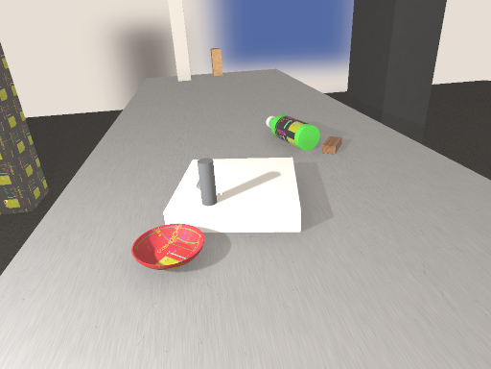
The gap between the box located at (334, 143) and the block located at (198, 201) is 129mm.
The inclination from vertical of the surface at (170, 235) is 47°.
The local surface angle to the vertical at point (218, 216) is 3°.
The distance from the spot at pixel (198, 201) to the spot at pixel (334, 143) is 378mm.
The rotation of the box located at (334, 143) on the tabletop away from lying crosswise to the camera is 64°.
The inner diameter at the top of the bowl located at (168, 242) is 87mm.
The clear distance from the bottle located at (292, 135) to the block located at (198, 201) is 114mm.
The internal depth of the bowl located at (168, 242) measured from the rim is 19mm.
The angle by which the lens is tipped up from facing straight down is 65°.
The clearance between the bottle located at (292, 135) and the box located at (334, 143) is 13mm.
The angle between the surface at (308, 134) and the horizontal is 90°.
